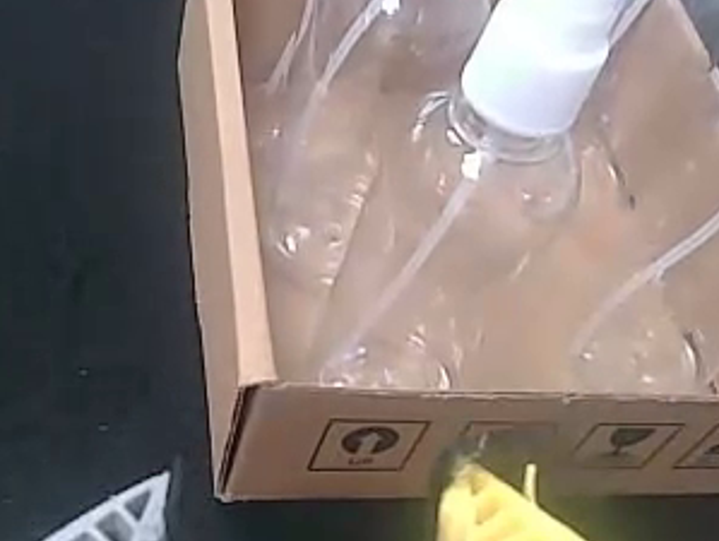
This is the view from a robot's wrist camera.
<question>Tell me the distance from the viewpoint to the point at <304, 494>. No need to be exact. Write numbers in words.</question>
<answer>ten inches</answer>
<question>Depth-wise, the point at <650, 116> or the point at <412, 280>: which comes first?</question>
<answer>the point at <412, 280></answer>
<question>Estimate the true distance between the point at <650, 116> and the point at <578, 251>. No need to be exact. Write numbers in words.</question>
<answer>two inches</answer>
